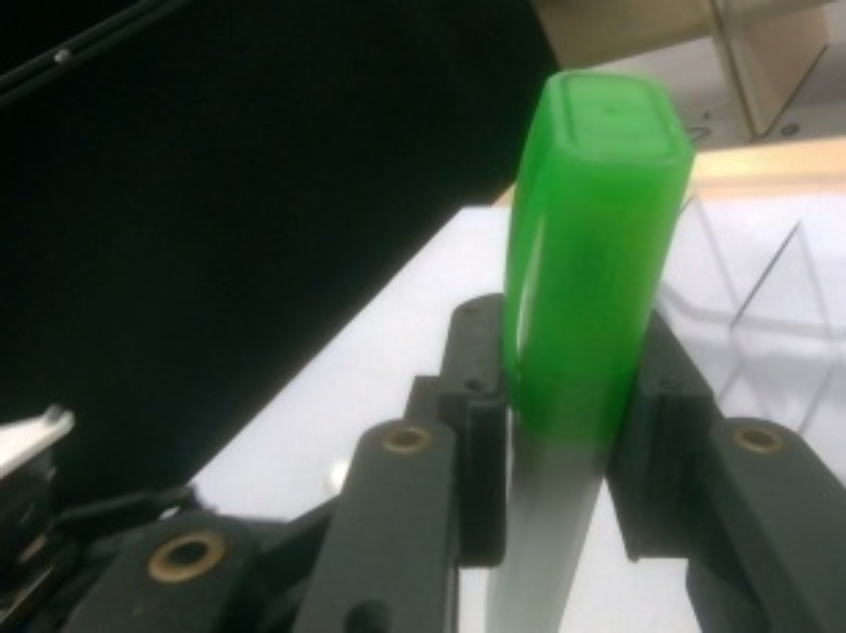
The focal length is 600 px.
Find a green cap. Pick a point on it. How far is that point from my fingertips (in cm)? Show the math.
Where the fingertips would meet: pixel (544, 336), depth ≈ 11.2 cm
Green cap: pixel (609, 150), depth ≈ 6.3 cm
Forward = object depth − fingertip depth = 6.3 − 11.2 = -4.9 cm
Right of the fingertips ≈ 0.3 cm
Down from the fingertips ≈ -2.2 cm
Distance = √(forward² + right² + down²) = √((-4.9)² + 0.3² + (-2.2)²) = 5.4 cm
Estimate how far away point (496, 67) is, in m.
1.448
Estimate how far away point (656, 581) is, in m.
0.240
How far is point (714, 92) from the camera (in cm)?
208.6
